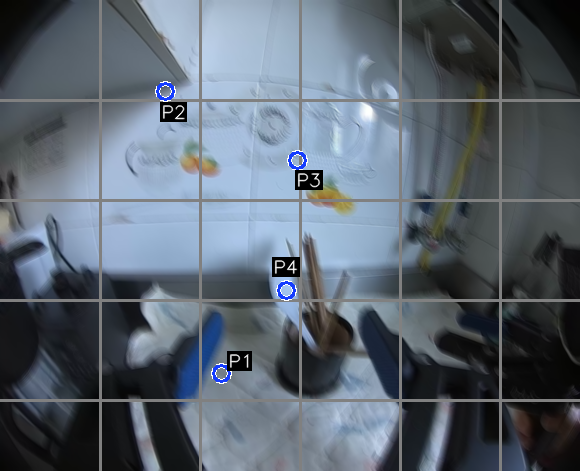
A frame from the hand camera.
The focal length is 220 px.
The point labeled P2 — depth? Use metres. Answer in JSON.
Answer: {"estimate_m": 0.257}
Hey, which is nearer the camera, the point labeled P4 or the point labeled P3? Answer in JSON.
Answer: {"estimate": "point labeled P4"}
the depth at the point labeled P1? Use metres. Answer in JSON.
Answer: {"estimate_m": 0.328}
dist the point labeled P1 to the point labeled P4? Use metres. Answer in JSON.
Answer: {"estimate_m": 0.189}
